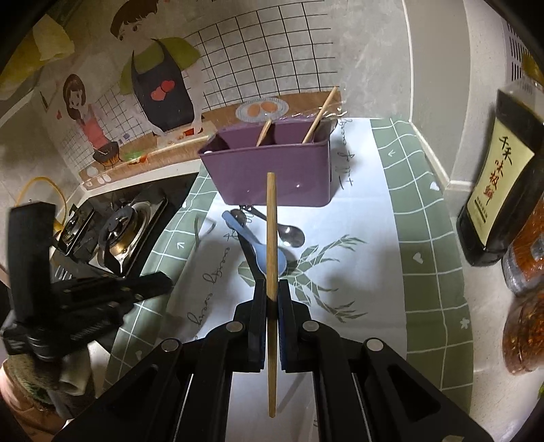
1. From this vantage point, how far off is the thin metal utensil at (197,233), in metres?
0.332 m
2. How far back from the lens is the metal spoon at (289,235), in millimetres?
284 mm
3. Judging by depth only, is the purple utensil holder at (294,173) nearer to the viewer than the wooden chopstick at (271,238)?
No
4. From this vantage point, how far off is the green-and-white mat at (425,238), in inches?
8.7 in
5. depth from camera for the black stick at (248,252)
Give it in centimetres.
28.5 cm
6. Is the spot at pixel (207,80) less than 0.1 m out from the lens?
No
